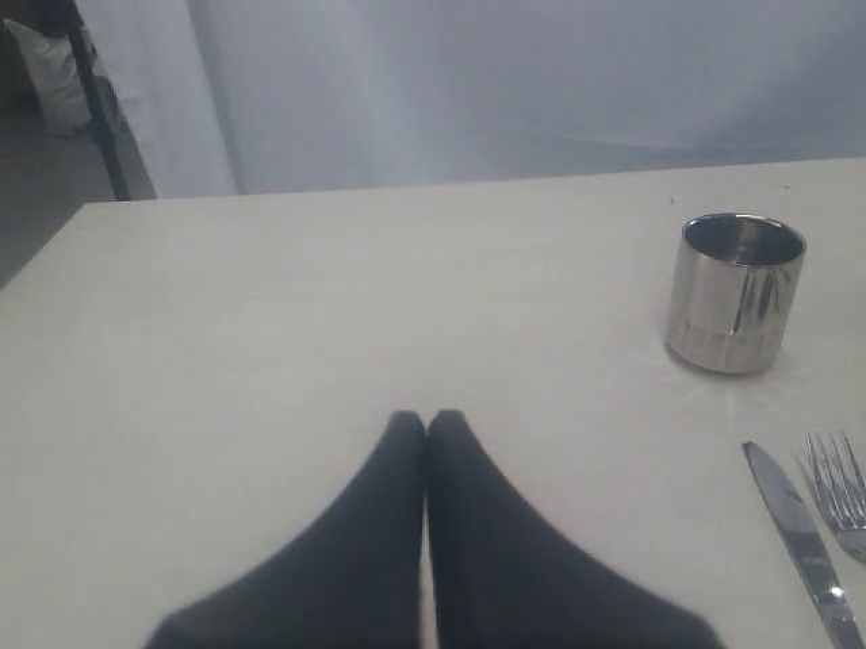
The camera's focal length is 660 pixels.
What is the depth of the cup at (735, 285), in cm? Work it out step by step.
Physical size: about 9.9 cm
Edge pixels: (720, 372), (748, 215)
Apparent size = sqrt((748 - 720)^2 + (372 - 215)^2) = 159 px
Distance from the camera = focal length * physical size / apparent size = 660 * 9.9 / 159 = 41.1 cm
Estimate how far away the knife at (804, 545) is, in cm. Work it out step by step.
Physical size: about 1.7 cm
Edge pixels: (789, 553), (821, 538)
Apparent size = sqrt((821 - 789)^2 + (553 - 538)^2) = 35 px
Distance from the camera = focal length * physical size / apparent size = 660 * 1.7 / 35 = 32.1 cm
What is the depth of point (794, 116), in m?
0.805
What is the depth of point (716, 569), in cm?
30.0
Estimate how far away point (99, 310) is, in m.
0.523
